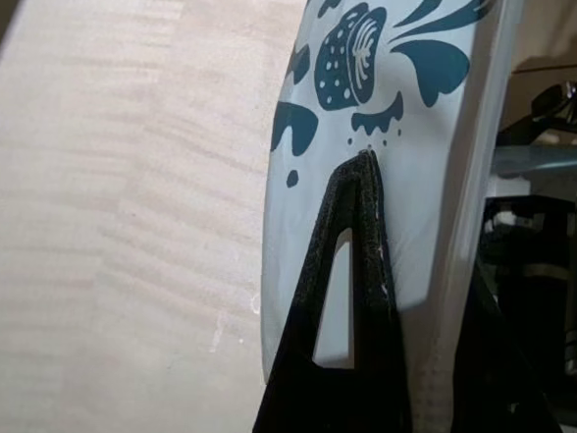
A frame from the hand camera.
Tell me which of the surface at column 71, row 16 and the surface at column 239, row 357 is more distant from the lens. The surface at column 71, row 16, it's more distant.
How far are the surface at column 228, row 192 and the surface at column 239, row 357 from each other in centimeters? A rough figure will do. Just about 7 centimetres.
From this vantage point, how far off is the surface at column 150, row 165 in centimeters? A rough figure will do. Close to 29 centimetres.
I'd like the distance from the camera to the surface at column 99, row 200. Use centimeters. A rough figure will do. About 29 centimetres.
In this picture, how far from the camera is the surface at column 228, row 192 in centimeters? A rough figure will do. Close to 29 centimetres.
Based on this photo, what's the distance between the surface at column 150, row 165 and the surface at column 45, row 256 in centimeters? A rough figure will do. approx 6 centimetres
So how far away from us is the surface at column 45, row 256 in this picture in centimeters? A rough figure will do. I'd say 28 centimetres.
I need the actual distance from the surface at column 203, row 107 to the surface at column 71, row 16, not the on-screen one. Use centimeters. A rough figure will do. The distance is about 8 centimetres.
